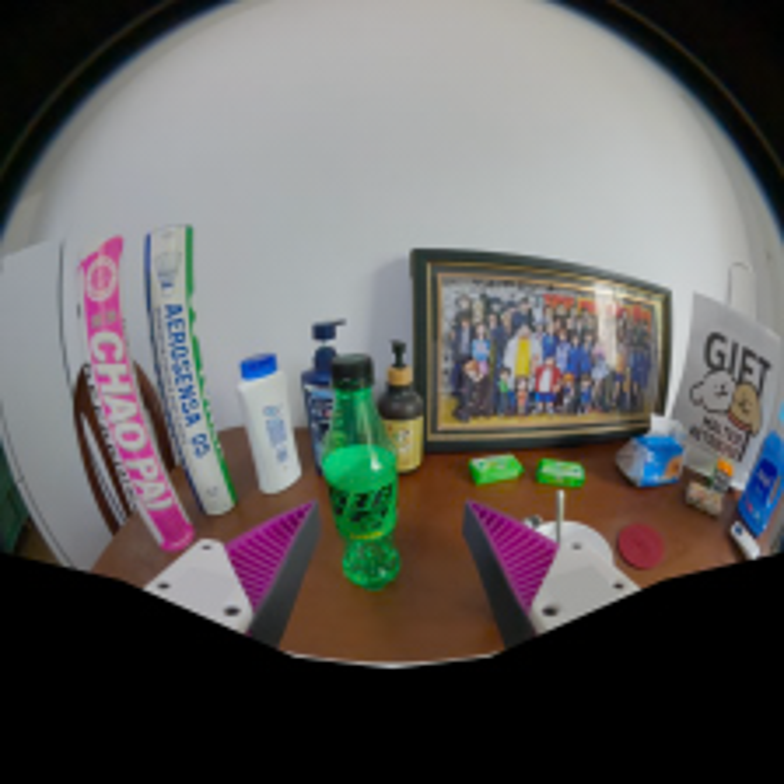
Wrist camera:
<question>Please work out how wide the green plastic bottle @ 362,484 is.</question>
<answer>Around 0.058 m, I'd say.</answer>
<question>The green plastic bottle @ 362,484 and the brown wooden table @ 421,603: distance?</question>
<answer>approx 0.167 m</answer>
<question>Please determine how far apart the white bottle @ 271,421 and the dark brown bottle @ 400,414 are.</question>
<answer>That's roughly 0.186 m.</answer>
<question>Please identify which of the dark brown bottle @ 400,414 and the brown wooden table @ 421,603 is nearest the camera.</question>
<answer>The brown wooden table is closest.</answer>
